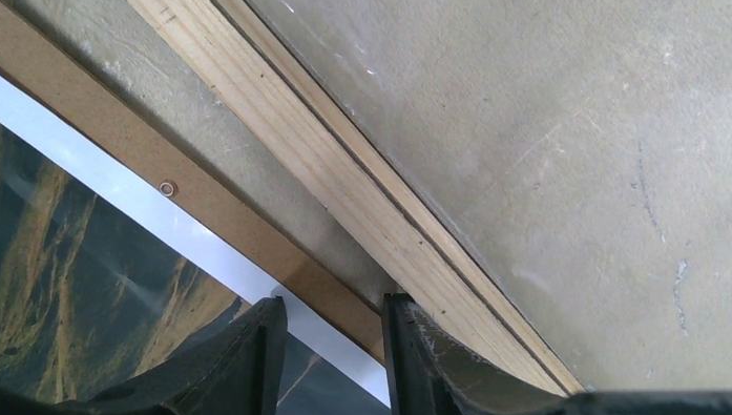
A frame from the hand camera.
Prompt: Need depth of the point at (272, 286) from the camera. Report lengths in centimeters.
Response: Looks like 14 centimeters.

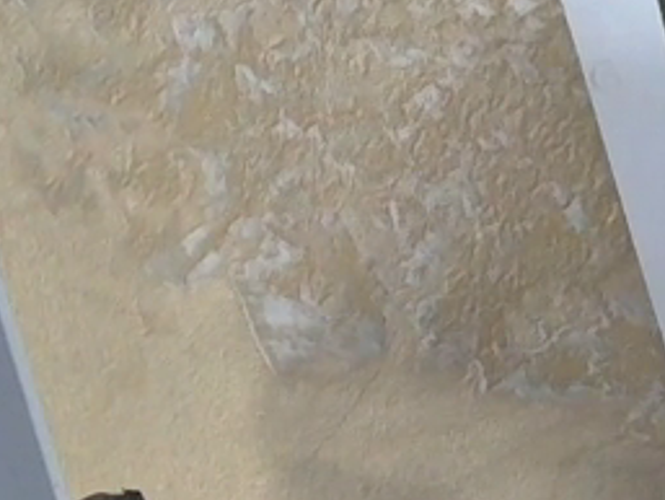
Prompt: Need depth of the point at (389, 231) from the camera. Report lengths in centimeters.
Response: Looks like 16 centimeters.

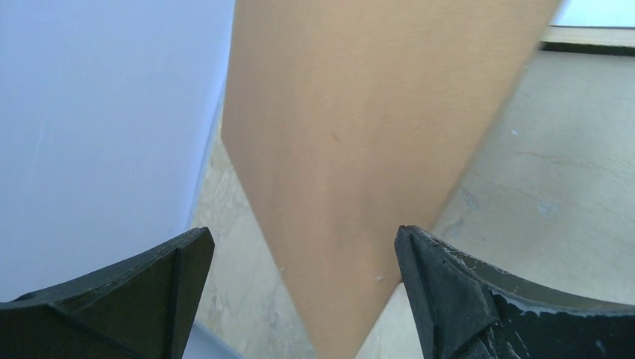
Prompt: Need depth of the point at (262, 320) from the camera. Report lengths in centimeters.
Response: Looks like 49 centimeters.

